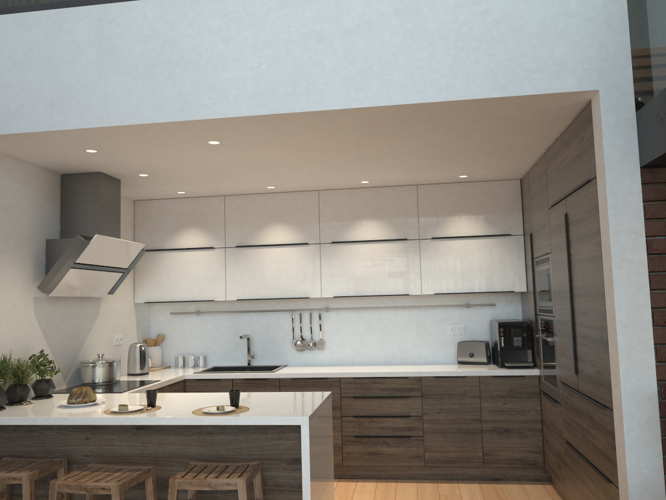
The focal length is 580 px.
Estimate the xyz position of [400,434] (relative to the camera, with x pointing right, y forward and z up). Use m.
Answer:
(0.54, 4.55, -1.46)

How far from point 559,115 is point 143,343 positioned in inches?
144

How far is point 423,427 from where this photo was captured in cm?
453

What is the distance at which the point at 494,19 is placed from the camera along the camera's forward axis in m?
2.90

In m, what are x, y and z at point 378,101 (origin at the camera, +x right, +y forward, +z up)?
(0.23, 2.95, 0.76)

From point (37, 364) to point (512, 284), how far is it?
11.8 ft

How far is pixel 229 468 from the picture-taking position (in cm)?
291

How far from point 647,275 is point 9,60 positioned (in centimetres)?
356

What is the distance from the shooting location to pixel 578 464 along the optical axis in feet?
11.3

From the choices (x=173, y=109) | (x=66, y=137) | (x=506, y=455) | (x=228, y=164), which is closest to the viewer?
(x=173, y=109)

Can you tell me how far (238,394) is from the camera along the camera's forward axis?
3.14 meters

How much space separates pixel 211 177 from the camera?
4461 millimetres

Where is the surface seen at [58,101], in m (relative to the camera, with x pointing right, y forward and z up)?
(-1.53, 3.20, 0.82)

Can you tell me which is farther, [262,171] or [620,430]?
[262,171]

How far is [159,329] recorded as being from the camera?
217 inches

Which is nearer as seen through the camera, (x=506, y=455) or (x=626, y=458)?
(x=626, y=458)

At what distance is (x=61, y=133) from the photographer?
10.7 ft

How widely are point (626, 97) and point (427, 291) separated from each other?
8.01ft

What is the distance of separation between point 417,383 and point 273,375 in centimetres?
116

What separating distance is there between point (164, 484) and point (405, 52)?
2638 mm

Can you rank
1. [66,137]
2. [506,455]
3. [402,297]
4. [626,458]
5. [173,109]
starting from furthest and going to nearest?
[402,297], [506,455], [66,137], [173,109], [626,458]

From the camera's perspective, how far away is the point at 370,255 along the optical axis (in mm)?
4973
